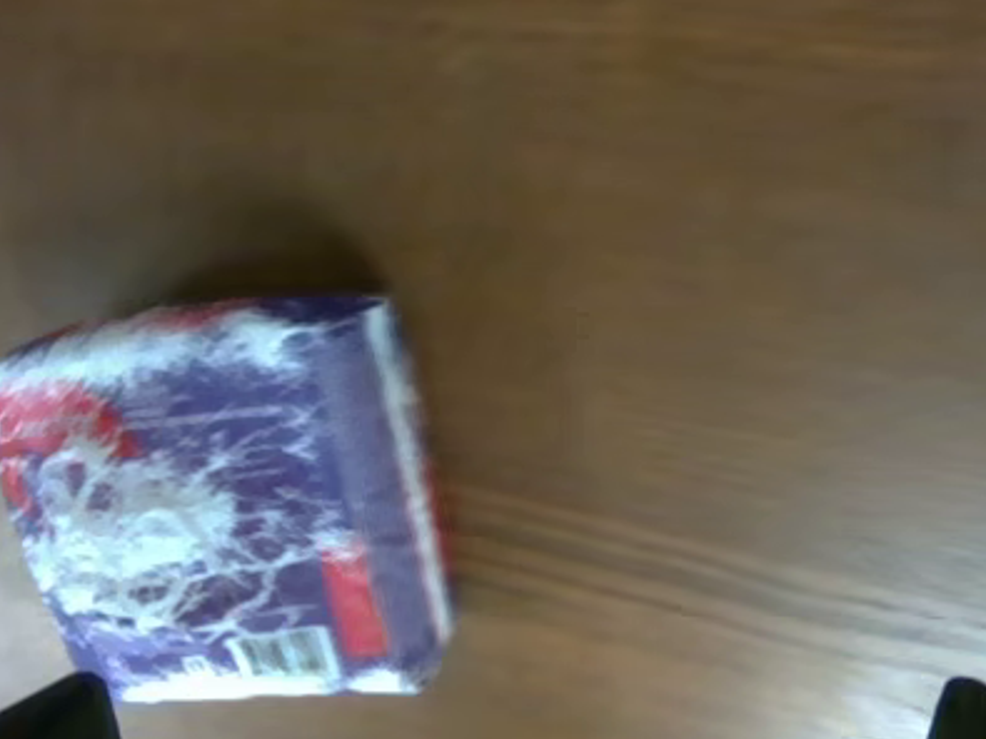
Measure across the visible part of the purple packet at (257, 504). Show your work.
Physical span ≈ 12.5 cm
Edges: (24, 543), (425, 477)
Apparent span = sqrt((425 - 24)^2 + (543 - 477)^2) = 406 px
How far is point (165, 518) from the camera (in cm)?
23.5
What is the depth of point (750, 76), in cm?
22.4
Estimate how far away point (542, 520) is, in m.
0.28
